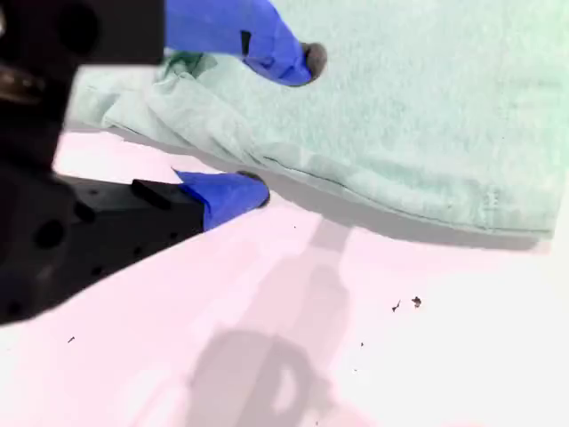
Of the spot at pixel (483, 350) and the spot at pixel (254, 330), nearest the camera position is the spot at pixel (483, 350).
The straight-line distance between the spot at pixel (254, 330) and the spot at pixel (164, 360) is 5.1 centimetres.
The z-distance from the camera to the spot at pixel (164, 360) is 15.4 centimetres.
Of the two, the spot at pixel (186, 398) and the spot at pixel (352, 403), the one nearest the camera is the spot at pixel (352, 403).
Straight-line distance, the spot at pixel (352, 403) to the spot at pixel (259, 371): 3.7 centimetres.
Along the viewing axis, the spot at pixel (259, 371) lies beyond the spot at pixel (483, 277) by 3.0 centimetres.
